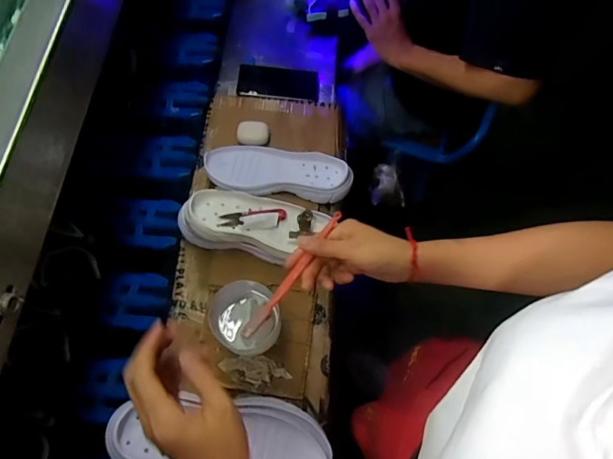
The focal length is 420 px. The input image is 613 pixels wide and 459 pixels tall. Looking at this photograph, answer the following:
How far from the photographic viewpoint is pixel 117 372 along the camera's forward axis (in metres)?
0.668

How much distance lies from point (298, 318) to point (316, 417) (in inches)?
5.60

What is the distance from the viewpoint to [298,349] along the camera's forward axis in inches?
24.29

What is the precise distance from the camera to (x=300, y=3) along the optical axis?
0.883 metres

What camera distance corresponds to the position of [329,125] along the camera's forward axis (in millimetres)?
792

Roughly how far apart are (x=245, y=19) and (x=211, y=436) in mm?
883

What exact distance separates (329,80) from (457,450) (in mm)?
735

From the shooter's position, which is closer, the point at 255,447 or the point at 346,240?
the point at 346,240

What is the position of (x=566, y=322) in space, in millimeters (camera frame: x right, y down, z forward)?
(154, 56, 248)

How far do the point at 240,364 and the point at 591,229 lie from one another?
0.465 meters

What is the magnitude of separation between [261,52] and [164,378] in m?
0.716

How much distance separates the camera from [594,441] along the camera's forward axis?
0.627 ft

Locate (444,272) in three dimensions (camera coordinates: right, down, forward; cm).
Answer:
(14.3, 4.5, 43.5)

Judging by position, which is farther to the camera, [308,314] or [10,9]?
[308,314]

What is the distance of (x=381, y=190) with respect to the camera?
1104 mm

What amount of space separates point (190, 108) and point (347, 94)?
1.134 feet

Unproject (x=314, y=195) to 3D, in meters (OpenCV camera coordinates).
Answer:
(0.013, -0.058, 0.701)

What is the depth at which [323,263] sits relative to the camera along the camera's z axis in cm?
47.8

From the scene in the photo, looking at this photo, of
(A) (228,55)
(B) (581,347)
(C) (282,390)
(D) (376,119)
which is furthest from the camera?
(D) (376,119)

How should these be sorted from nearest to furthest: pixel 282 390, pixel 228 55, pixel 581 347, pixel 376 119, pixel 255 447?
pixel 581 347 < pixel 255 447 < pixel 282 390 < pixel 228 55 < pixel 376 119

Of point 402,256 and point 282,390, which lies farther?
point 282,390

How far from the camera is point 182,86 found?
0.879 metres

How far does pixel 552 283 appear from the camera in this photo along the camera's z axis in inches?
16.05
